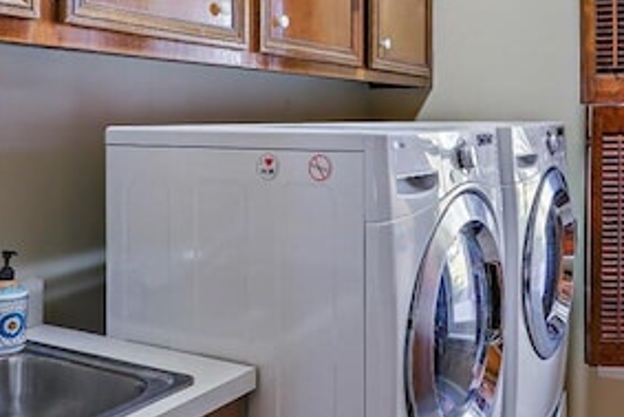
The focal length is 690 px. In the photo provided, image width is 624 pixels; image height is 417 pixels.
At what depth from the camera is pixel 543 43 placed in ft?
8.15

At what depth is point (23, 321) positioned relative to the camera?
1.65 metres

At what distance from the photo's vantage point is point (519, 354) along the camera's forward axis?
1.87m

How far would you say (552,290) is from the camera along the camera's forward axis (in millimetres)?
2217

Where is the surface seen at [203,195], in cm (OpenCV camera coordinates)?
(-21, -3, 149)

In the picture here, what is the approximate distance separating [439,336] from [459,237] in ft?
0.70

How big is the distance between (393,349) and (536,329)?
2.95 feet

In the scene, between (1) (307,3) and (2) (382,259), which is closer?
(2) (382,259)

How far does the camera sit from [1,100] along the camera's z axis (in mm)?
1710

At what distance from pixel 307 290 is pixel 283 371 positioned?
0.58ft

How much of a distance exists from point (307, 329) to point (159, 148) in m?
0.52

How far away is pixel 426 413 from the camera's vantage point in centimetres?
138

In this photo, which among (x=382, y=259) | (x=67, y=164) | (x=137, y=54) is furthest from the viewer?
(x=67, y=164)

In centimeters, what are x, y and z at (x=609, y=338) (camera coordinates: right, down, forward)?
(103, 45, 233)

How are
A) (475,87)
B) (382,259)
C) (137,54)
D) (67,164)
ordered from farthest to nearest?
(475,87), (67,164), (137,54), (382,259)

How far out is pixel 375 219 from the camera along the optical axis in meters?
1.25

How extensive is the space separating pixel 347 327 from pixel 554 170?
116cm

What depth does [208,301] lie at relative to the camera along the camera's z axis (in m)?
1.52

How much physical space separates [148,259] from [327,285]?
1.57 feet

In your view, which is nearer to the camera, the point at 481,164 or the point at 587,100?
the point at 481,164

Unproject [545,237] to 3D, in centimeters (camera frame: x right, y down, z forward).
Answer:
(73, 9, 208)

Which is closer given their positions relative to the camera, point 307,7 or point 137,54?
point 137,54

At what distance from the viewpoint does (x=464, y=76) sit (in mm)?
2673
